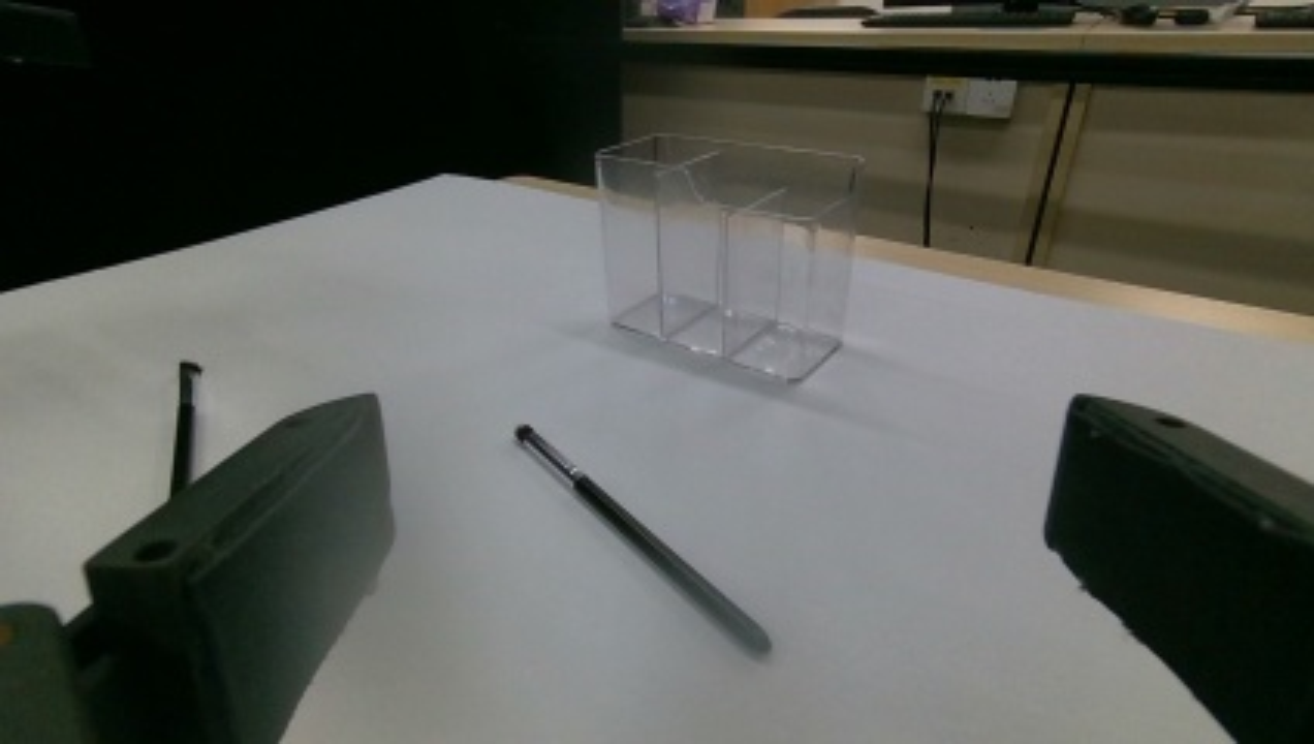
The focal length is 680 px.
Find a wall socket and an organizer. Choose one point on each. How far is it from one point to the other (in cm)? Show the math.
Wall socket: pixel (983, 97), depth: about 131.8 cm
Organizer: pixel (726, 212), depth: about 31.6 cm
Difference across the image: about 76.8 cm
Depth difference = 131.8 - 31.6 = 100.2 cm
Distance = sqrt(difference across the image^2 + depth difference^2) = sqrt(76.8^2 + 100.2^2) = 126.2 cm
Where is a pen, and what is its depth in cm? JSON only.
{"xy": [723, 612], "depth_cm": 21.2}
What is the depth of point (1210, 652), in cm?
6.6
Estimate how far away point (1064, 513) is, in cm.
8.4
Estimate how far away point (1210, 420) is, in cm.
29.6
